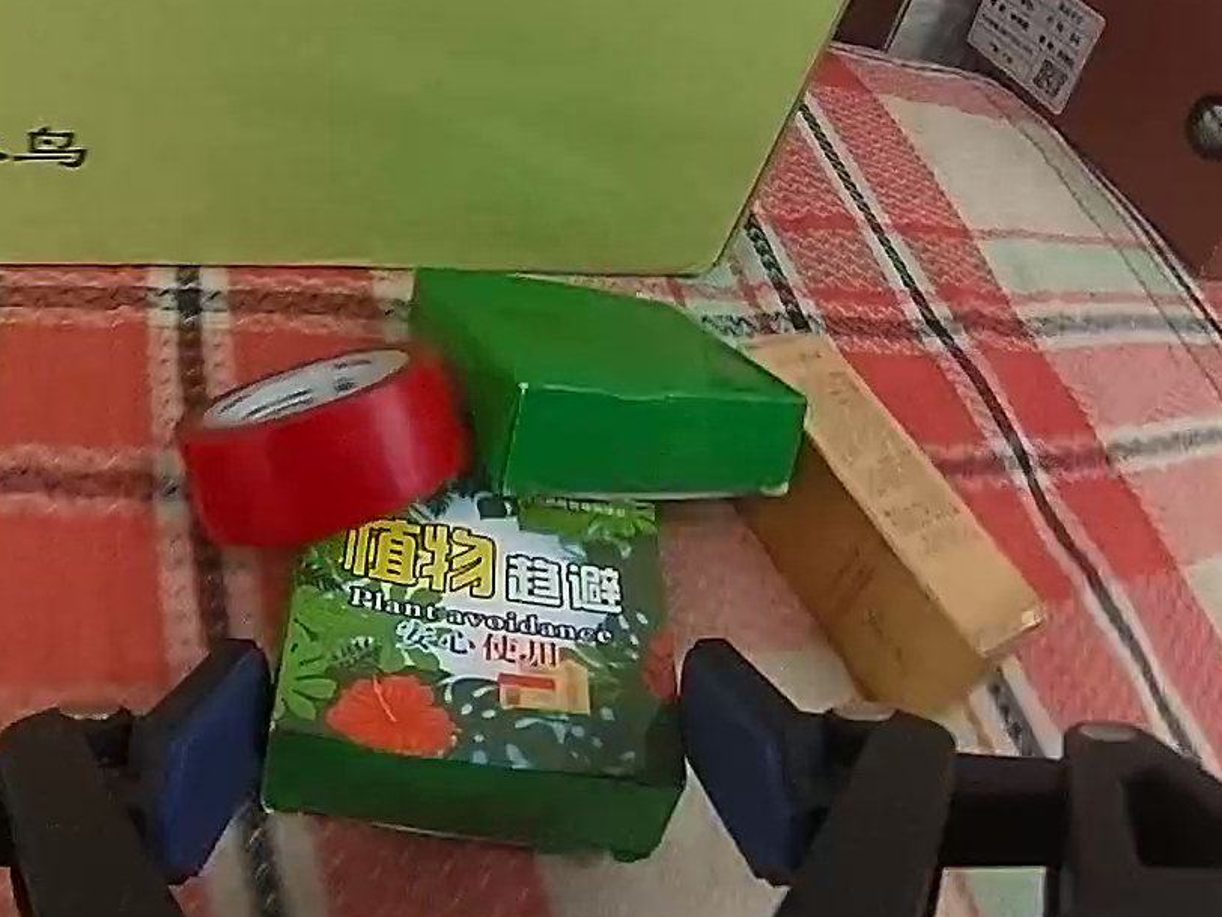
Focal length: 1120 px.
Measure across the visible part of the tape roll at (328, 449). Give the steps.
True span: about 4.4 cm
Opposite edges: (188, 490), (458, 407)
Span in the image = sqrt((458 - 188)^2 + (490 - 407)^2) = 282 px
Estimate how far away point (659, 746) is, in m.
0.145
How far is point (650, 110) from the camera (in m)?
0.234
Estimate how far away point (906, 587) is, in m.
0.191
